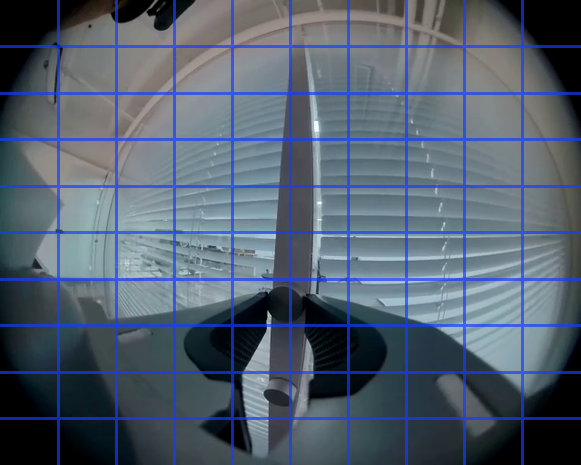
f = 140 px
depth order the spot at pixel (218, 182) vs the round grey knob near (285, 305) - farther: The spot at pixel (218, 182)
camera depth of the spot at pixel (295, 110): 0.137m
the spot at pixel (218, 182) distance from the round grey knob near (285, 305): 0.213m
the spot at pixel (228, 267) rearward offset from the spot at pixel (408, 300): 0.064m
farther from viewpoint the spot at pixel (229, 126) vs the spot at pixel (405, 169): The spot at pixel (229, 126)
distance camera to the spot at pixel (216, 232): 0.194m
